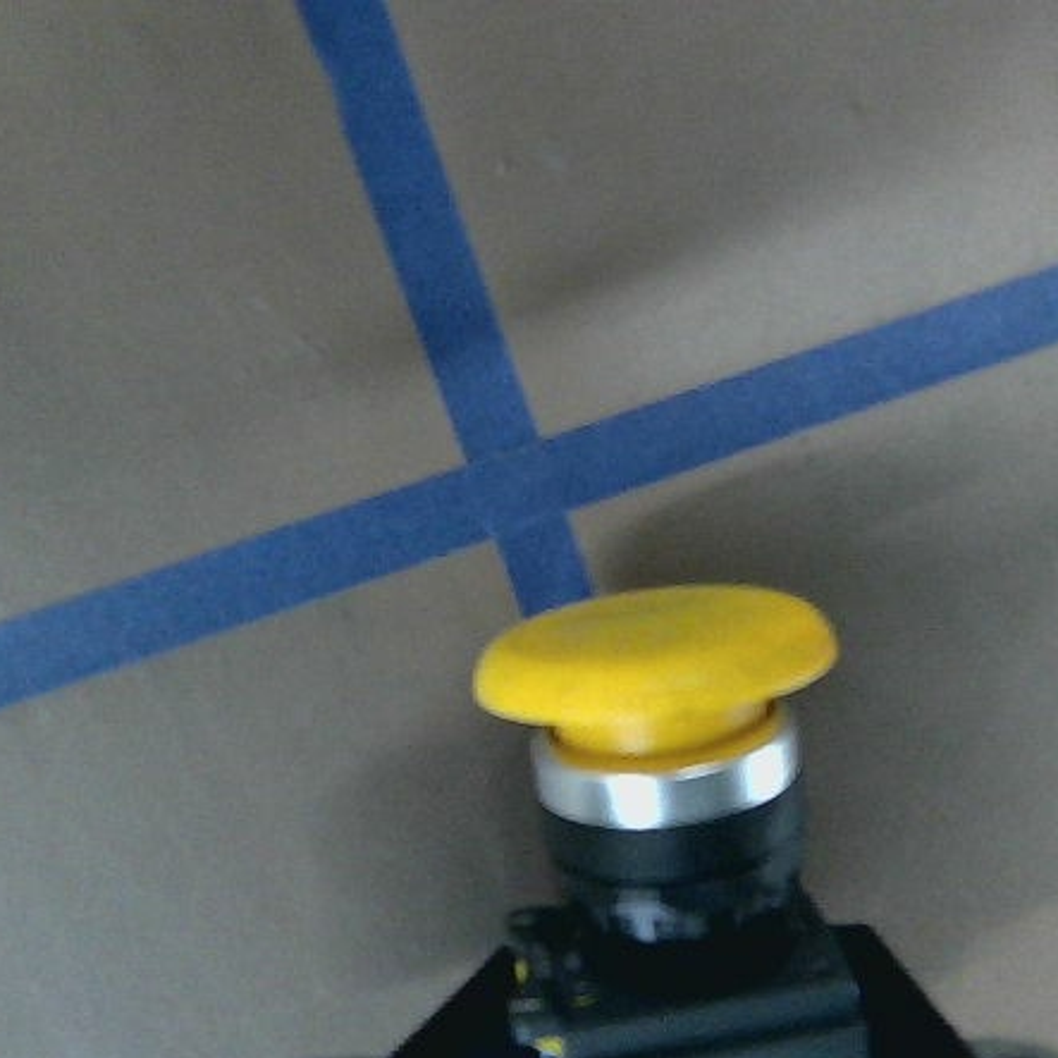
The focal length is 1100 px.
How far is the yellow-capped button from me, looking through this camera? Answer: 12.1 centimeters.
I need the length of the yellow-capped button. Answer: 4.2 centimeters.
